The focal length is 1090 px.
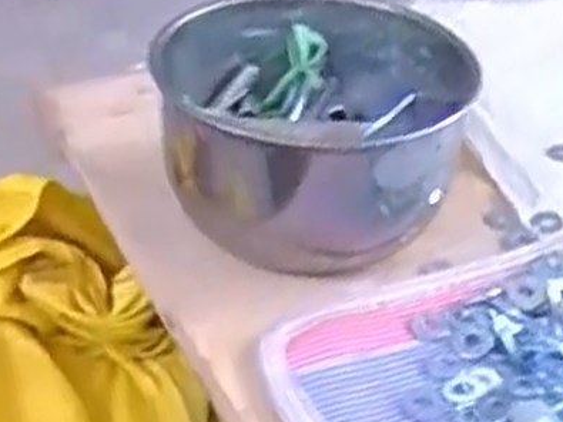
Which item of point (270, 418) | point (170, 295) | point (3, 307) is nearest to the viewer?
point (270, 418)

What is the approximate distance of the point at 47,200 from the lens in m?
0.612

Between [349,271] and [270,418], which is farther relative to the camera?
[349,271]

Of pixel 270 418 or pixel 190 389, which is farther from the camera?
pixel 190 389

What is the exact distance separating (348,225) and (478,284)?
7.2cm

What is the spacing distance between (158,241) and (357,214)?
0.346ft

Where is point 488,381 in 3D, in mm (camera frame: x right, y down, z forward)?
(94, 77, 488)

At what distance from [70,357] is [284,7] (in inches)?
9.47

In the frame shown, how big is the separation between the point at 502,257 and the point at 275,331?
137 millimetres

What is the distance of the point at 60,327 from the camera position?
60.9cm

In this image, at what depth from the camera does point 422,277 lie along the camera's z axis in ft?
1.825

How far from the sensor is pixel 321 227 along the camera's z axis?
1.811ft

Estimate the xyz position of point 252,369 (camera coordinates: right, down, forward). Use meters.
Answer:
(-0.013, 0.073, 0.497)

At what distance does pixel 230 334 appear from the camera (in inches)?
20.42

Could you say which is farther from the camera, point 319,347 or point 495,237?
point 495,237

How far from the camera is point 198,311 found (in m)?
0.531

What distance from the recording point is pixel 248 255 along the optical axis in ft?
1.819

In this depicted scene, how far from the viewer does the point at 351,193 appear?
551 mm

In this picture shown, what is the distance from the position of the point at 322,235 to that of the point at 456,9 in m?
0.379

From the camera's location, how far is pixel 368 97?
641 mm

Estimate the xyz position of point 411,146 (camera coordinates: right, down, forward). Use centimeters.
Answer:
(6.1, -3.1, 51.5)

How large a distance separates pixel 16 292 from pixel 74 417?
9.3 cm

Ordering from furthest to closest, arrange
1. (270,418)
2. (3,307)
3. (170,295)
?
(3,307) > (170,295) > (270,418)
